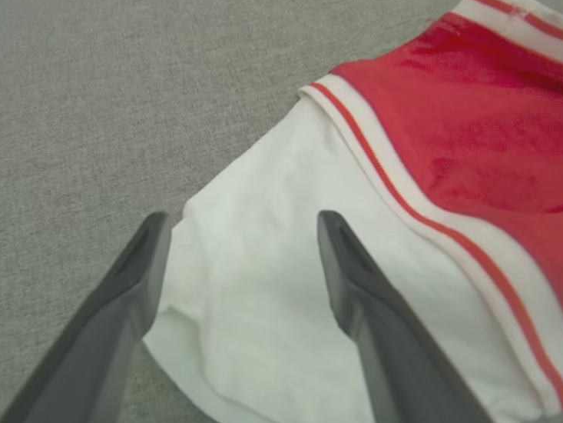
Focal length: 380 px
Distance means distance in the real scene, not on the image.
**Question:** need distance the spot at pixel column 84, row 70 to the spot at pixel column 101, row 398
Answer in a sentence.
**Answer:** I get 0.168 m.

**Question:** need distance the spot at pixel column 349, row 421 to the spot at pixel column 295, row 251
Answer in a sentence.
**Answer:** I get 0.055 m.

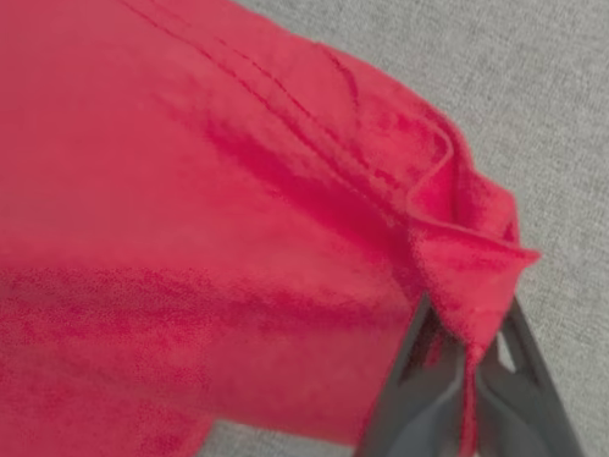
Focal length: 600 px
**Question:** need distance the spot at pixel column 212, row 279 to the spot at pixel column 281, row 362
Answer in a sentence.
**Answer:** I get 0.029 m.

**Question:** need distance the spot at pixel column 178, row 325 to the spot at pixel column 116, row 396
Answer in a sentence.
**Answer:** I get 0.027 m.

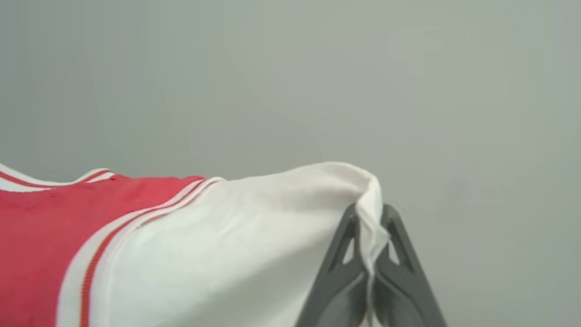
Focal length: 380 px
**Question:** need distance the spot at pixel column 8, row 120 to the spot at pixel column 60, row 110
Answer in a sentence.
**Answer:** I get 0.114 m.

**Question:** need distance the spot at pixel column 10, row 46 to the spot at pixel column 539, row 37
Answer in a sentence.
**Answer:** I get 0.727 m.

